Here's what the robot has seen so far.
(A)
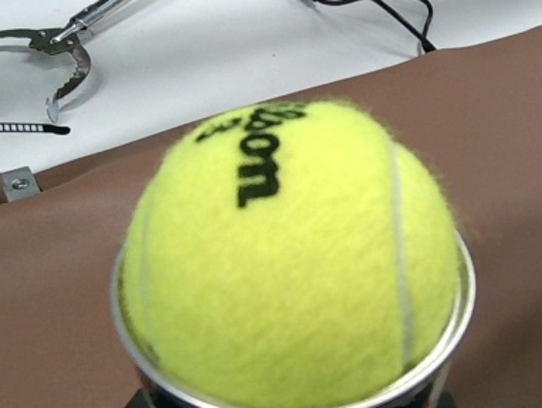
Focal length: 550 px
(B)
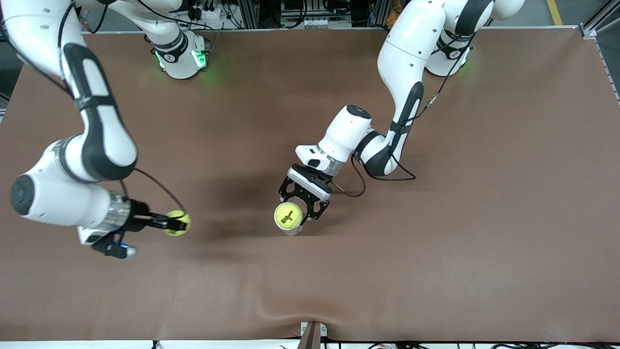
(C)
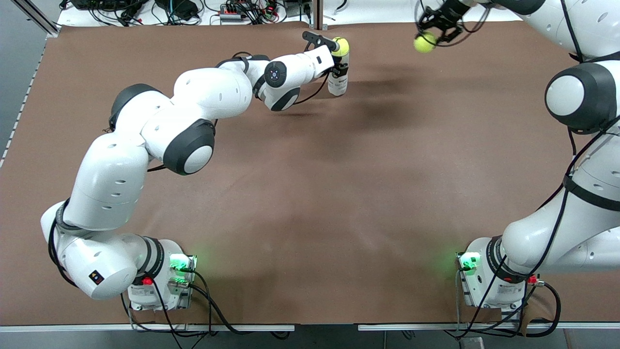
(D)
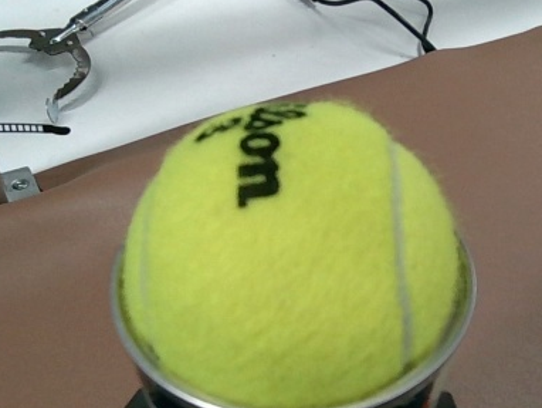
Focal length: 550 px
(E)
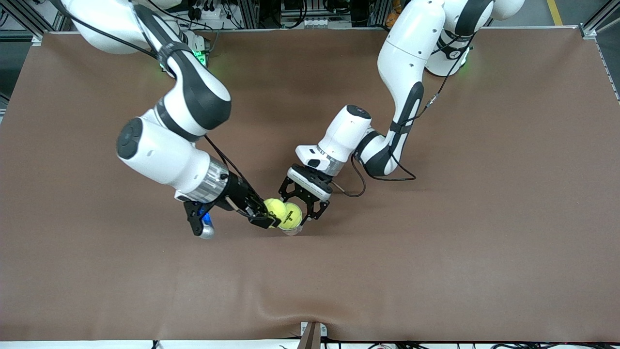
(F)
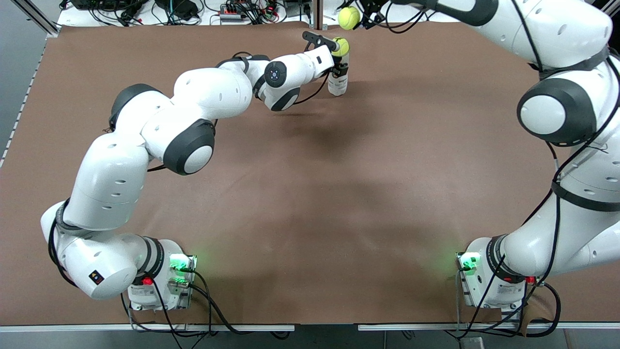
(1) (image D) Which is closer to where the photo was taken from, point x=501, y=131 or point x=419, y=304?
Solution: point x=419, y=304
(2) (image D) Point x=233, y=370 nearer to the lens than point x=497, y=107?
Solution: yes
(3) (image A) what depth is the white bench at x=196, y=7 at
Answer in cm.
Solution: 68.5 centimeters
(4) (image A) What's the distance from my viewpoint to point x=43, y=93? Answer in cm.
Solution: 53.7 centimeters
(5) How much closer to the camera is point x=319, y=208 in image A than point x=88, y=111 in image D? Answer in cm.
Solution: 43.0 centimeters
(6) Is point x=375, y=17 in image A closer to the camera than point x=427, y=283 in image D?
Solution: no
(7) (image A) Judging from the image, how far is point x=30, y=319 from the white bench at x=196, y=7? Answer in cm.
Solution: 46.0 centimeters
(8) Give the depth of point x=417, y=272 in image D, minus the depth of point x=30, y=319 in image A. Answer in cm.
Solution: -25.7 centimeters
